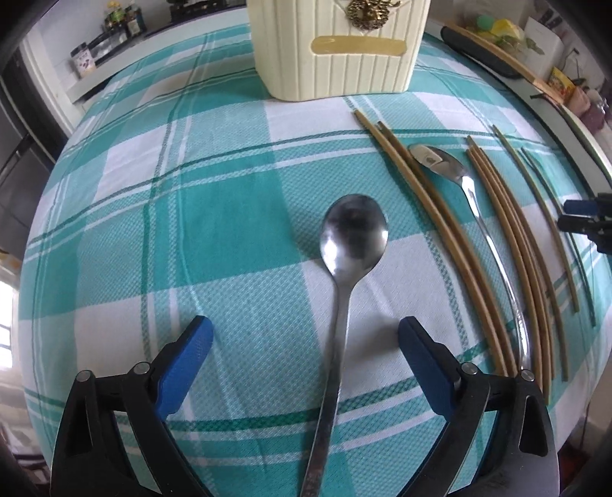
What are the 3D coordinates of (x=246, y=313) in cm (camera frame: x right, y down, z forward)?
(-3.0, 3.1, 11.6)

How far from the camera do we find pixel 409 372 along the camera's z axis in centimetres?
10.1

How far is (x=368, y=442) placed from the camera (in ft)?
0.28

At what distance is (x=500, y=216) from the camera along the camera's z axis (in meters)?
0.14

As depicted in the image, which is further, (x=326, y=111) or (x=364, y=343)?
(x=326, y=111)

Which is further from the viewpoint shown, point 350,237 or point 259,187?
point 259,187

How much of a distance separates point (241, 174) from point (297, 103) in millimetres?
99

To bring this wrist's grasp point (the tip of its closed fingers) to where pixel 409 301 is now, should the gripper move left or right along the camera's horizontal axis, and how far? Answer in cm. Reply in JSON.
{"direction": "right", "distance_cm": 5.7}

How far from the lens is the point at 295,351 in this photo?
0.11m

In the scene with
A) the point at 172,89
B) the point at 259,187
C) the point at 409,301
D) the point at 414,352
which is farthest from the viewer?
the point at 172,89

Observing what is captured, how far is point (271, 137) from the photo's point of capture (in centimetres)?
16.7

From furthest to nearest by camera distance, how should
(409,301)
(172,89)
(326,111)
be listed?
(172,89) → (326,111) → (409,301)

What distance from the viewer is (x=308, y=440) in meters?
0.09

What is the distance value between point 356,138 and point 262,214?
3.82 inches

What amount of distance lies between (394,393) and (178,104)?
324 mm

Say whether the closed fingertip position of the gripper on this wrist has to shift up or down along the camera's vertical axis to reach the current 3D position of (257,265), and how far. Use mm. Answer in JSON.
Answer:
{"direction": "up", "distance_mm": 28}

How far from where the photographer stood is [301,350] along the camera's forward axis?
0.356ft

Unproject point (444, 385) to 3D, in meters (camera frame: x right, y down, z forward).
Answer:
(0.048, 0.045, 0.060)

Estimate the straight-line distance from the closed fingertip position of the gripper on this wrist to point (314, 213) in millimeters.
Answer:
59

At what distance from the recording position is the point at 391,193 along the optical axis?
145 millimetres

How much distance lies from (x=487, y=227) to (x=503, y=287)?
4.6 cm

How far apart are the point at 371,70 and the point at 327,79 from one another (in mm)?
47

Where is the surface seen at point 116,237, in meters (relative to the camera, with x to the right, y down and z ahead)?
(-0.140, -0.011, 0.135)

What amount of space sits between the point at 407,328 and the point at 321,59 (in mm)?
208

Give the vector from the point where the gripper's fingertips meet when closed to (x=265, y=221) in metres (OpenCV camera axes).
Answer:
(-0.023, -0.054, 0.007)

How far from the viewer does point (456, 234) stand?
131 millimetres

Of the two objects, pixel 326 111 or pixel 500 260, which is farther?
pixel 326 111
